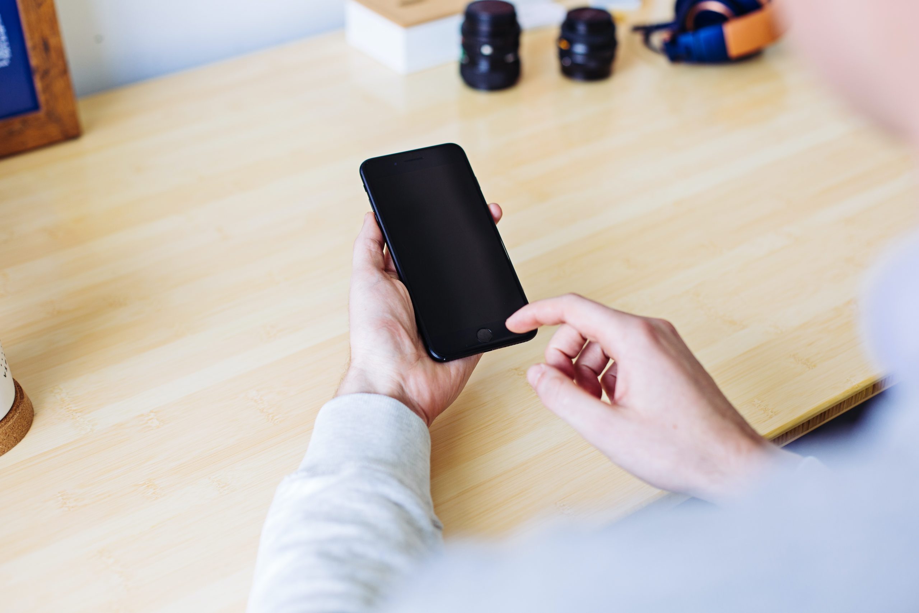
Operator: Let me check the distance from the camera lens seen at (587, 44) to the black smartphone seen at (445, 250).
Robot: 345 mm.
Operator: Is the black smartphone seen at (445, 250) more than 200 mm in width? Answer yes or no.
Robot: No.
Operator: Actual length of the black smartphone seen at (445, 250), please.
Robot: 132 mm.
Operator: Could you check which is nearer to the camera, the camera lens seen at (587, 44) or the black smartphone seen at (445, 250)?
Robot: The black smartphone.
Operator: I'm about to grab the camera lens seen at (587, 44). How wide is it?
Robot: 61 mm.
